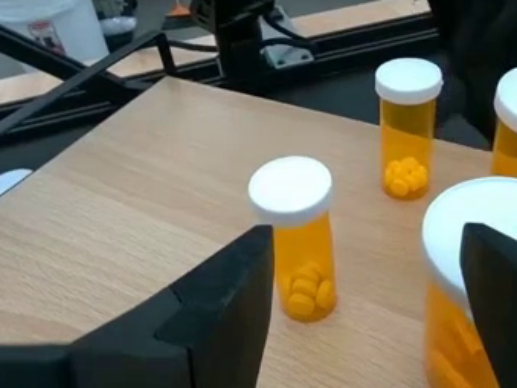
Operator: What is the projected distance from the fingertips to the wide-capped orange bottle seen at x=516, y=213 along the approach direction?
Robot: 2.1 cm
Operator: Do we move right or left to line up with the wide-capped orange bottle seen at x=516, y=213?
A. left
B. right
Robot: B
